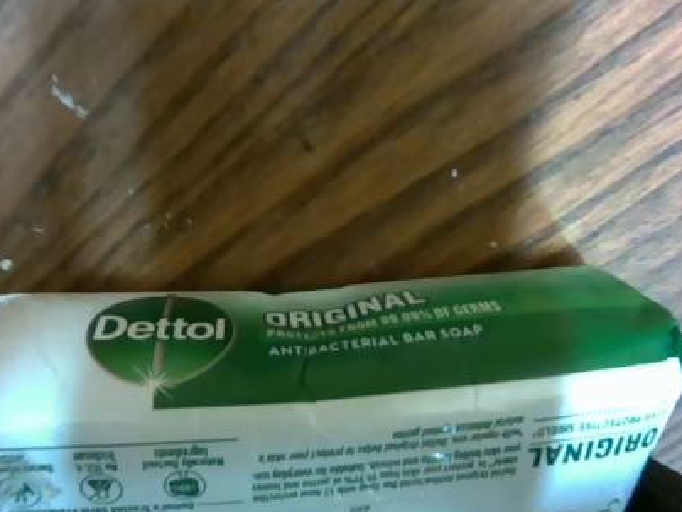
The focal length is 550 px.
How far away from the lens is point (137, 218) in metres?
0.078

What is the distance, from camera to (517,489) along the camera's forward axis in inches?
2.80

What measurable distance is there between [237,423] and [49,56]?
51 mm

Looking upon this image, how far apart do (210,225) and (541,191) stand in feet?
0.164

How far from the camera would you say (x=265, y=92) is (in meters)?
0.073

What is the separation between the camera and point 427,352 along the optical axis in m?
0.068

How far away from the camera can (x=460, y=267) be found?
0.088 meters

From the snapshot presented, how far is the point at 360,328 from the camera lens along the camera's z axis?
70 mm

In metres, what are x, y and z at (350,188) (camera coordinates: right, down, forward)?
(0.001, -0.010, 0.080)

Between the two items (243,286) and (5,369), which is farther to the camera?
(243,286)

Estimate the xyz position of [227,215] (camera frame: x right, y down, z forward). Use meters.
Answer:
(-0.017, -0.006, 0.080)

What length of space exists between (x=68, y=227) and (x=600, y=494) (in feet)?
0.271

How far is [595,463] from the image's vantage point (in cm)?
7.2

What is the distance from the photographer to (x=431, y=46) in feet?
0.242

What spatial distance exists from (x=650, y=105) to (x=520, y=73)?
0.068 feet

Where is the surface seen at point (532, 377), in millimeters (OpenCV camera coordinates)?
(23, 15, 67)

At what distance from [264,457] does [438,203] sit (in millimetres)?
44

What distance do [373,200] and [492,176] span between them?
0.059 ft

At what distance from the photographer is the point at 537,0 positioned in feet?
0.240
